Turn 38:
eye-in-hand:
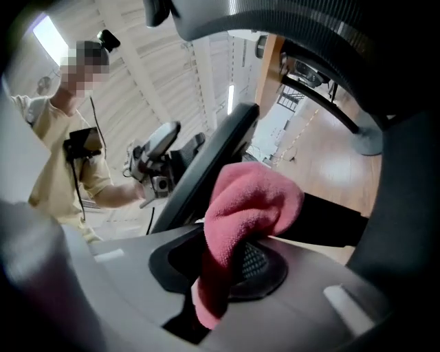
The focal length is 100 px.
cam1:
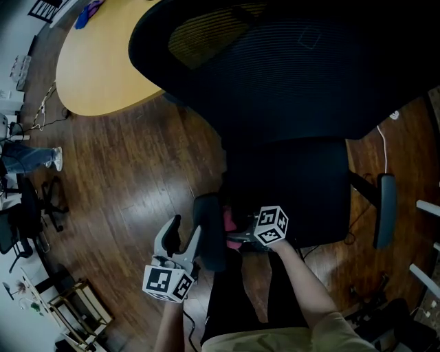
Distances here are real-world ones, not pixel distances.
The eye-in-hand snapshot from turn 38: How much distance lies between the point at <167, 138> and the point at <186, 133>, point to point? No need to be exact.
3.6 m
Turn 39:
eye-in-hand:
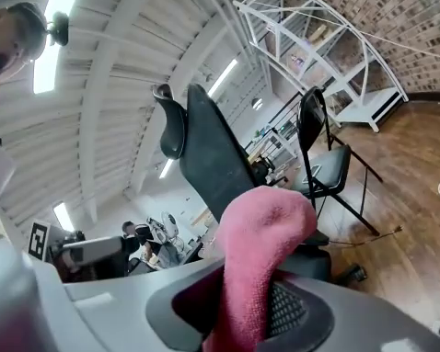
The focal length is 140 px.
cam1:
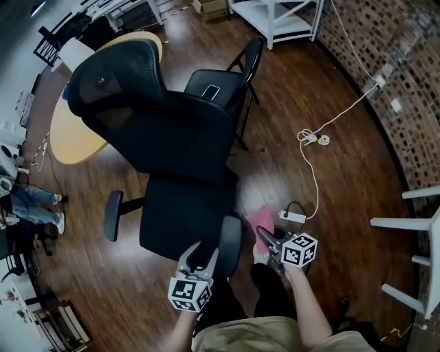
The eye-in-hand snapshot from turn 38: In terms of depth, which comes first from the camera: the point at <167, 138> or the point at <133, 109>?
the point at <167, 138>
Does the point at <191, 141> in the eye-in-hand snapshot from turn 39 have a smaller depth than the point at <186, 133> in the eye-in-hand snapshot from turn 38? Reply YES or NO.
YES
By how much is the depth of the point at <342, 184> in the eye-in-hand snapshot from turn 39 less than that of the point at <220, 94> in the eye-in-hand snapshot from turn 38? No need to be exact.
3.1 m
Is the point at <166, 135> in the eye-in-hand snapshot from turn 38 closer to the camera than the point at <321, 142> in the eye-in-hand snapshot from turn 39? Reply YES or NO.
YES
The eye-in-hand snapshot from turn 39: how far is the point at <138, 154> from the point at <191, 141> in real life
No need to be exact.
3.7 m
